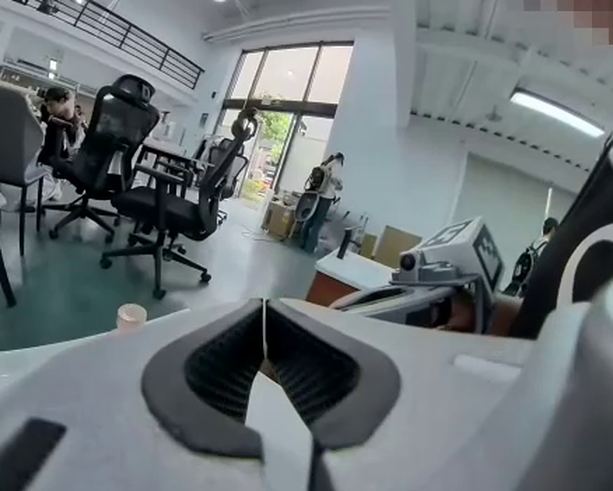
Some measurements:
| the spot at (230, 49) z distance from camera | 4207 mm |
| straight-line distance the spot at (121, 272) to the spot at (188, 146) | 5653 mm |
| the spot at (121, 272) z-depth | 944 mm |
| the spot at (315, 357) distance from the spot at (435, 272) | 154 mm |
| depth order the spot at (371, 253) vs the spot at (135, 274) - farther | the spot at (371, 253) |
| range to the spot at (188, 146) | 5060 mm |
